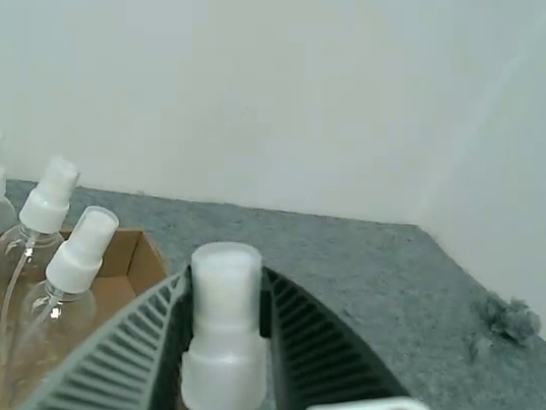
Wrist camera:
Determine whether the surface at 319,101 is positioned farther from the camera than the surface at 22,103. Yep
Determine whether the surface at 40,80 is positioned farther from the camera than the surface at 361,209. Nope
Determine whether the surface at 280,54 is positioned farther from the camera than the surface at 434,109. Nope
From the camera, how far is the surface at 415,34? 0.655 meters
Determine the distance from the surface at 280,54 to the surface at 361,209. 0.350 meters
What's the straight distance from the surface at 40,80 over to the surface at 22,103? 0.033 meters
